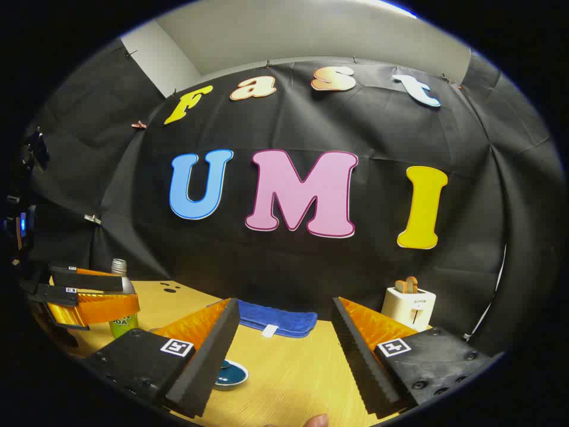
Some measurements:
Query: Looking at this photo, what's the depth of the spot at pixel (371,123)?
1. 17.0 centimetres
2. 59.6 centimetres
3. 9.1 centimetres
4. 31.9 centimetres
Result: 2
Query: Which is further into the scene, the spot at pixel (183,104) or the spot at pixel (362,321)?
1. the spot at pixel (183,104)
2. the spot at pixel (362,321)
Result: 1
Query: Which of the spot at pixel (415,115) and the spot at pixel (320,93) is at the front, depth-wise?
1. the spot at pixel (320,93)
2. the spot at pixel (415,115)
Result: 2
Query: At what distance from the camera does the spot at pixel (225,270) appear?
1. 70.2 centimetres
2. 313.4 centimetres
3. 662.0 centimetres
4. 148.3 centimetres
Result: 1
